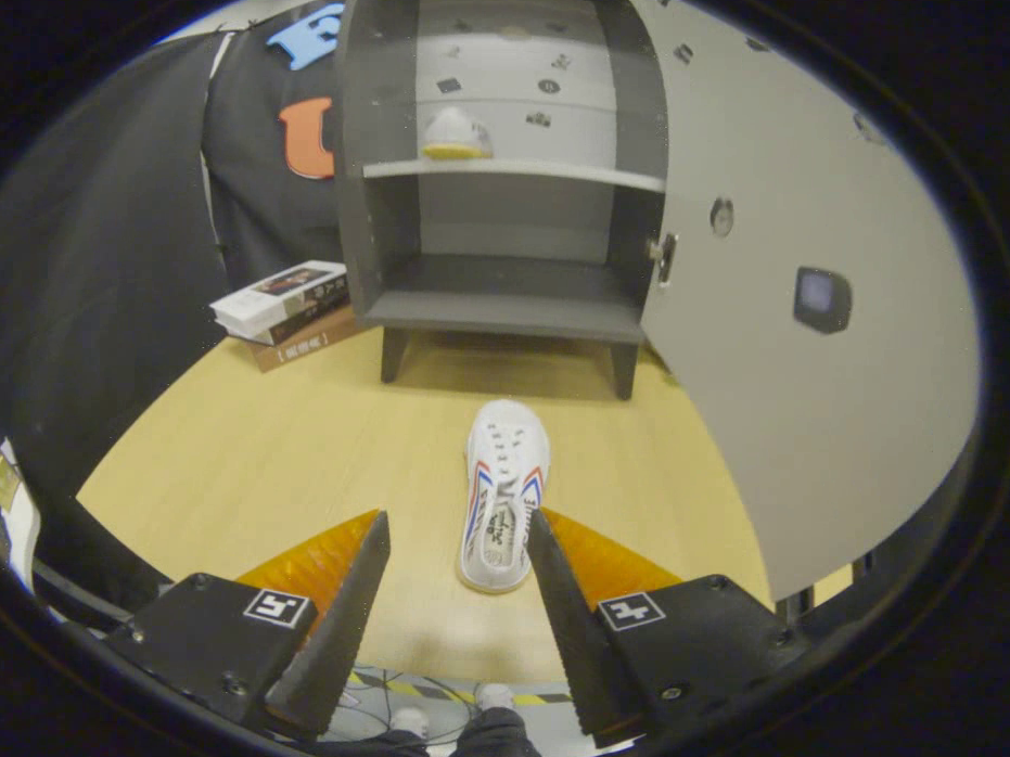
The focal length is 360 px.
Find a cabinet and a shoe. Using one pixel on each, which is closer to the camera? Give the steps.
Cabinet: at (501, 201), depth ≈ 54.7 cm
Shoe: at (503, 494), depth ≈ 29.6 cm
Comparison: 29.6 < 54.7
Closer to the camera: shoe
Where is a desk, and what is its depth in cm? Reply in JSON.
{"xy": [263, 461], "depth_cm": 36.6}
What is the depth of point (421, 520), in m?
0.309
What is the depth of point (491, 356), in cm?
53.6
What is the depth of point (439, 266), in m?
0.552
